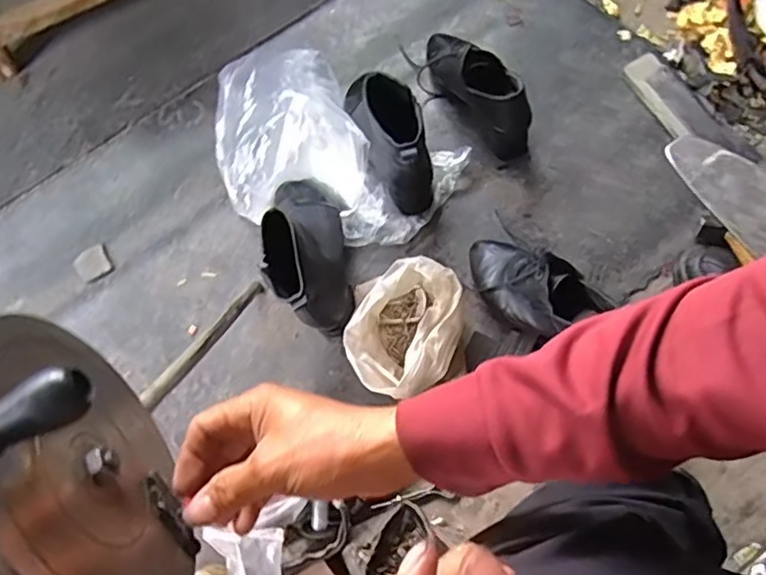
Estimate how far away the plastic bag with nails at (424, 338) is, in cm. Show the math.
Edge pixels: (404, 258), (403, 399)
Actual span ≈ 16.1 cm
Span in pixels = √((404 − 403)² + (399 − 258)²) = 141 px
Focal length ≈ 610 px
Distance from the camera = focal length × actual span ÷ span in pixels = 610 × 16.1 ÷ 141 = 69.7 cm
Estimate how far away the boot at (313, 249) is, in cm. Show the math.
Edge pixels: (304, 180), (325, 335)
Actual span ≈ 18.8 cm
Span in pixels = √((325 − 304)² + (335 − 180)²) = 156 px
Distance from the camera = focal length × actual span ÷ span in pixels = 610 × 18.8 ÷ 156 = 73.5 cm
